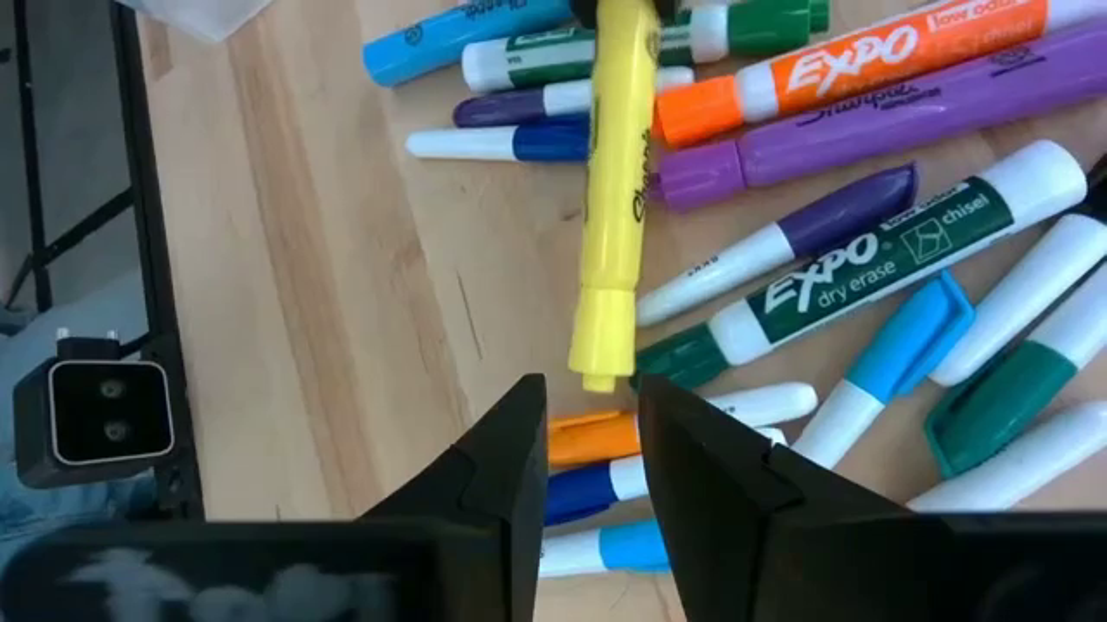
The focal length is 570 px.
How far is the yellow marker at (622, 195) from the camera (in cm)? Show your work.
Physical size ≈ 1.5 cm
Endpoints: (588, 193), (645, 197)
Size in the image = √((645 − 588)² + (197 − 193)²) = 57 px
Depth = focal length × physical size / size in the image = 570 × 1.5 / 57 = 15.0 cm
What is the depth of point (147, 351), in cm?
26.0
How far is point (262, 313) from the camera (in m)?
0.248
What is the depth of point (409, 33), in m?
0.216
